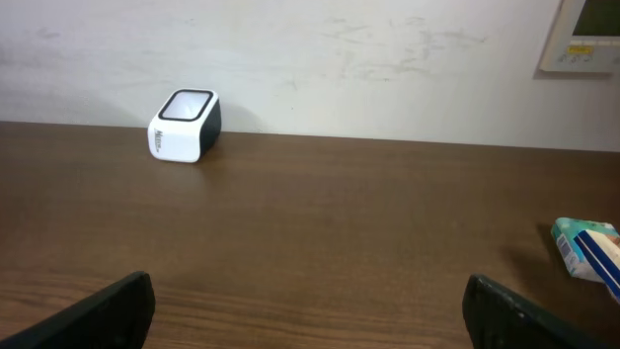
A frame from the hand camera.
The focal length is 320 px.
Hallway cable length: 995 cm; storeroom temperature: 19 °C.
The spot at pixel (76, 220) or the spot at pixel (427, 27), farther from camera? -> The spot at pixel (427, 27).
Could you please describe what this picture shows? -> A brown wooden surface in front of a scuffed white wall holds a white boxy object on the left and a teal-and-white item at the right edge, with two dark gripper fingers at the bottom.
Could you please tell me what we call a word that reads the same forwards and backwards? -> A palindrome
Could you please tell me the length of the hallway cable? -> The hallway cable is 995 cm long.
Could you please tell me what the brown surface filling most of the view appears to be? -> A wooden tabletop
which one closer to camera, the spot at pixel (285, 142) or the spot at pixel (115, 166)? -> The spot at pixel (115, 166).
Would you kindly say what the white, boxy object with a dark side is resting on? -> It is resting on the brown wooden surface.
